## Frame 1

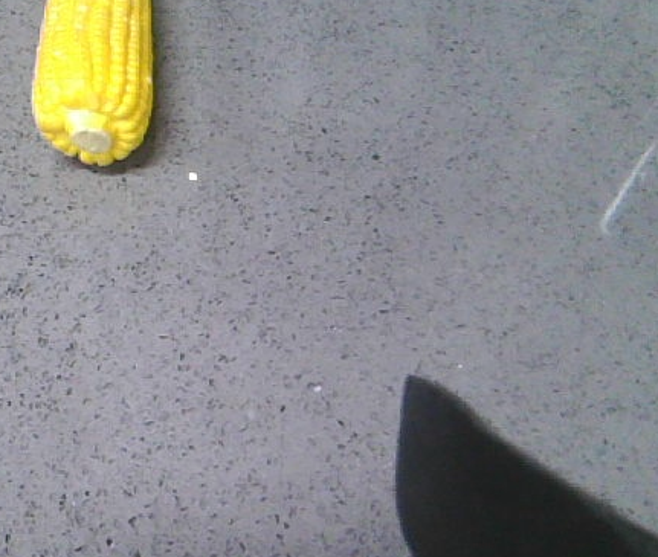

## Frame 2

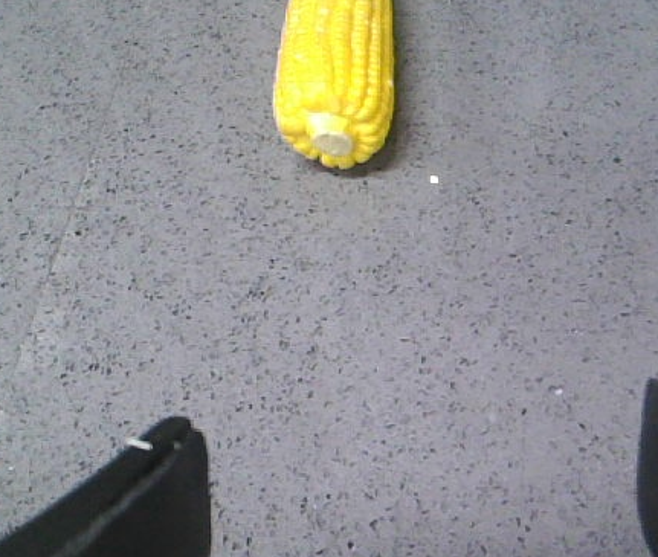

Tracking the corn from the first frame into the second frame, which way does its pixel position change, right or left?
Right
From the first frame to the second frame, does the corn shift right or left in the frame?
Right
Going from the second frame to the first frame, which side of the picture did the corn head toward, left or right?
Left
